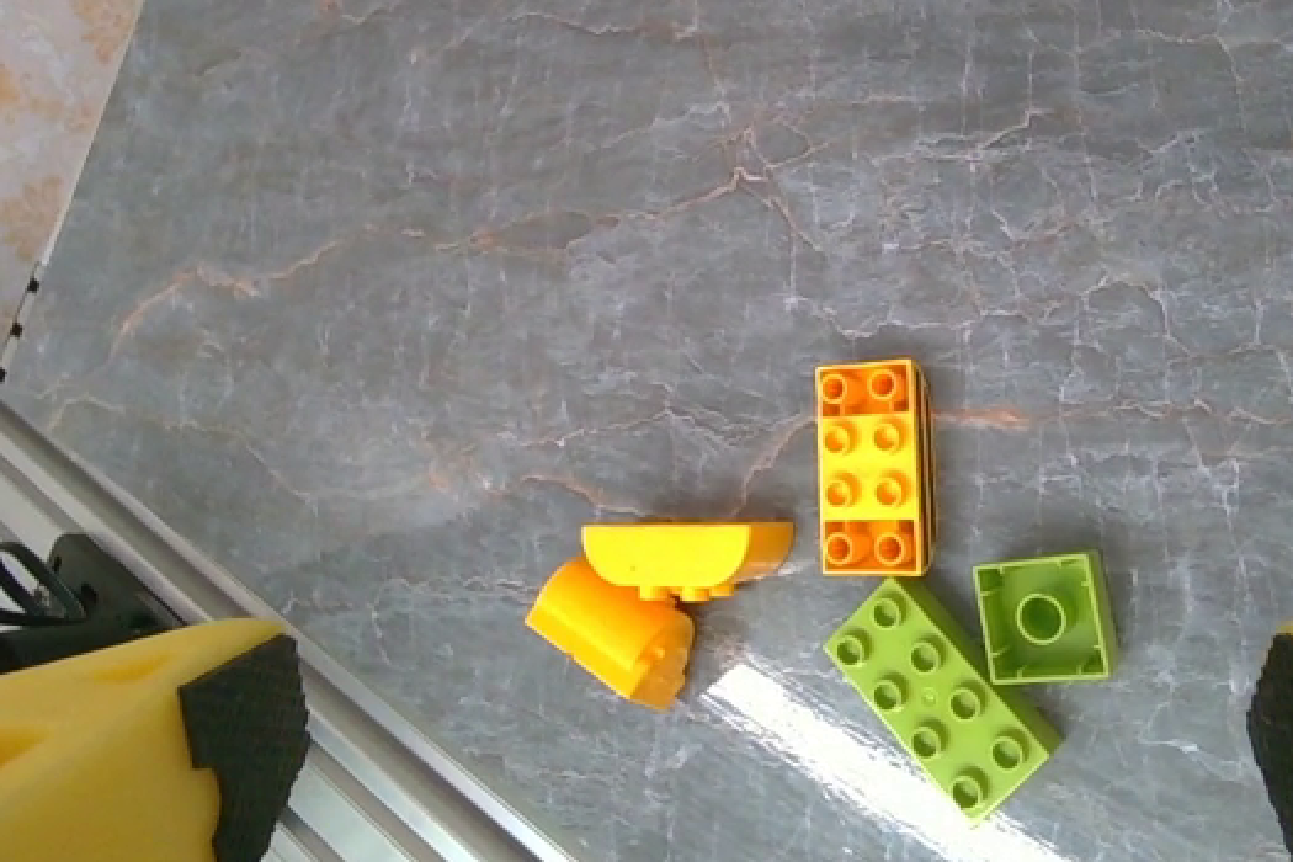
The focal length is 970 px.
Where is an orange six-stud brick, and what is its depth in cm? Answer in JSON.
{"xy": [870, 464], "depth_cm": 29.0}
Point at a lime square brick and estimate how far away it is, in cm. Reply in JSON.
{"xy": [1045, 614], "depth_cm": 26.5}
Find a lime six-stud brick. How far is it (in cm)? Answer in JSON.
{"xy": [942, 695], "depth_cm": 26.9}
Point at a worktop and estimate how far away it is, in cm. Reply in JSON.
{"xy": [469, 89], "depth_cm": 42.8}
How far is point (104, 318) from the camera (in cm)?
53.0
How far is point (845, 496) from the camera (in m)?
0.287
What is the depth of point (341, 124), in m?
0.465
